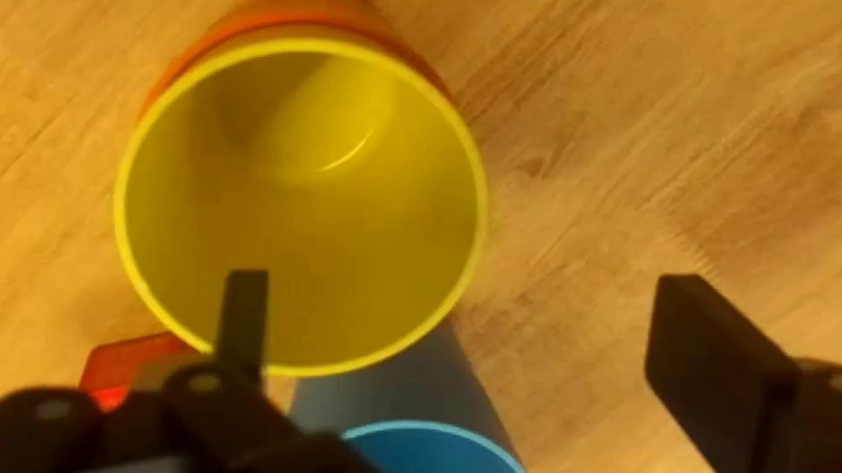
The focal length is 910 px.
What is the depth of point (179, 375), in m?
0.121
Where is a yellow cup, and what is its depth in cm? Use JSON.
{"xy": [300, 167], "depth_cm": 28.6}
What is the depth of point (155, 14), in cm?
27.7
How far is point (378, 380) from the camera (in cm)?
26.7
